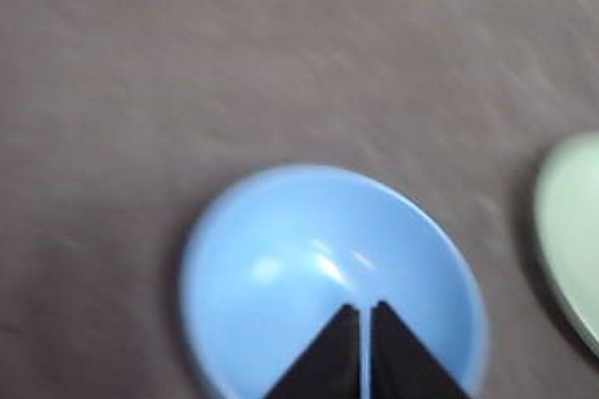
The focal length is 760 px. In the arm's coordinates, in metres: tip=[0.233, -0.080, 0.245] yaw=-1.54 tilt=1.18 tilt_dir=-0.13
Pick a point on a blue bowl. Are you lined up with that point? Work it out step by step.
Blue bowl: at (321, 277)
Spot straight below the gripper: below the picture
Offset right in the picture ≈ 0.050 m
Offset up in the picture ≈ 0.156 m
Picture right, in the arm's axes = (cos(yaw), sin(yaw)) = (cos(-1.54), sin(-1.54)) = (0.031, -1.000)
Picture up, in the arm's axes = (-sin(yaw), cos(yaw)) = (1.000, 0.031)
Move = offset right * picture right + offset up * picture up = 0.050 * (0.031, -1.000) + 0.156 * (1.000, 0.031) = (0.158, -0.045) m
New position = tip + move = (0.233, -0.080) + (0.158, -0.045) = (0.391, -0.125) m
Distance to move = sqrt(0.158^2 + (-0.045)^2) = 0.164 m
Lined up (within 0.02 m)? 0.164 >= 0.02, so no
